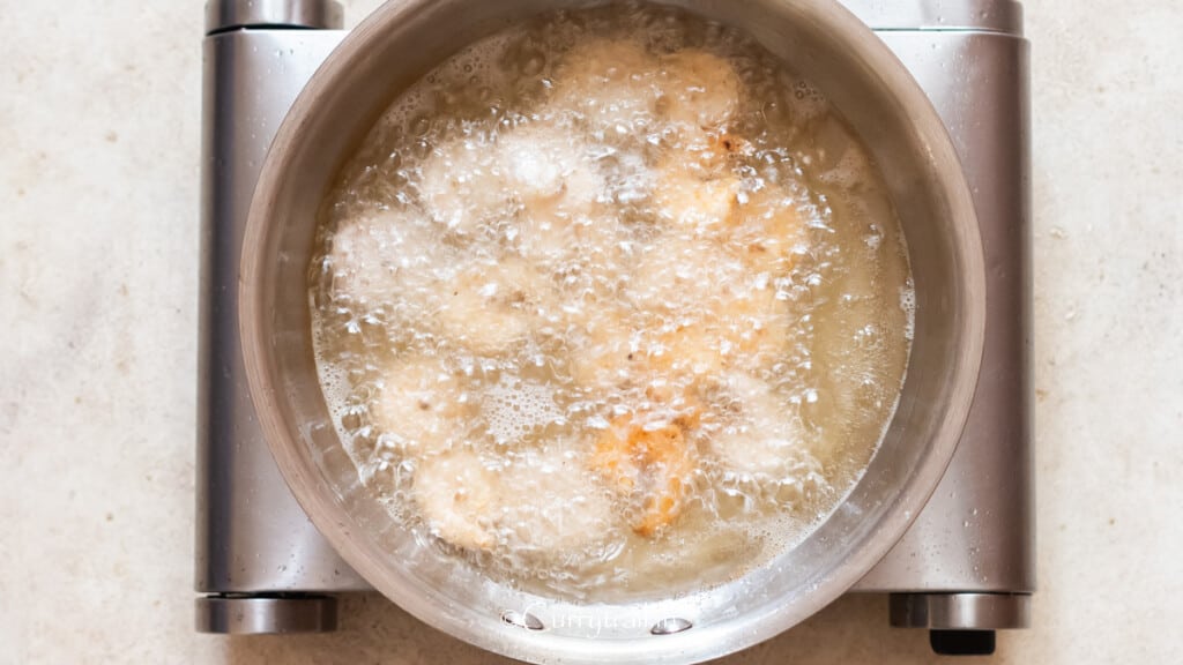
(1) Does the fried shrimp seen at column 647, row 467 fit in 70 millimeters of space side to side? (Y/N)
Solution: Y.
